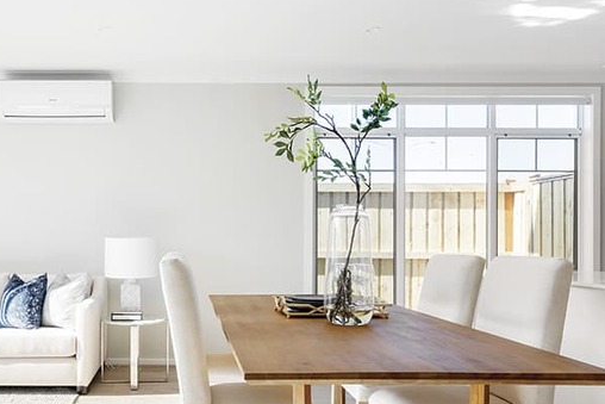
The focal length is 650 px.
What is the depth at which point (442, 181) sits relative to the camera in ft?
19.8

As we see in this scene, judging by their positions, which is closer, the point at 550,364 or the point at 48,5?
the point at 550,364

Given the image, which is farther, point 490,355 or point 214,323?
point 214,323

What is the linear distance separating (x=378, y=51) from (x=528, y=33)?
1004mm

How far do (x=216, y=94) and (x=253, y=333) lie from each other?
3.73 meters

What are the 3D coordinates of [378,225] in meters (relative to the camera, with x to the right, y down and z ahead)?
(0.63, 0.21, 5.87)

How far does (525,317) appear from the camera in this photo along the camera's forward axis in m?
2.58

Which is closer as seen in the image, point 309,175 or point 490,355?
point 490,355

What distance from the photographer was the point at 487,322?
9.50ft

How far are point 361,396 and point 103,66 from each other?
3.61 m

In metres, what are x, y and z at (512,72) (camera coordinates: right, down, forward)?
(1.70, -1.07, 5.89)

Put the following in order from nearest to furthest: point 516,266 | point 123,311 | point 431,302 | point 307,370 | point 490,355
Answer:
1. point 307,370
2. point 490,355
3. point 516,266
4. point 431,302
5. point 123,311

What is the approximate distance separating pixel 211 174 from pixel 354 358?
3.96 m

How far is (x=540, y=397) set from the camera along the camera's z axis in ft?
7.67

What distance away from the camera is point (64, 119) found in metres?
5.34

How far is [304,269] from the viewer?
5673 mm

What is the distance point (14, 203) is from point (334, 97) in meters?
2.89

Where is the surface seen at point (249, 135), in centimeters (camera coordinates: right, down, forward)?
(-47, -57, 569)

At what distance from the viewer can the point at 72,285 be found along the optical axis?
188 inches

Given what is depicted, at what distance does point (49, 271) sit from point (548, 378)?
180 inches

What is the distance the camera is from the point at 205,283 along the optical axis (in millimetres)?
5570

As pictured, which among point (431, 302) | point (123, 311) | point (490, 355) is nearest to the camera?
point (490, 355)

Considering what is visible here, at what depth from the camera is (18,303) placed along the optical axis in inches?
180
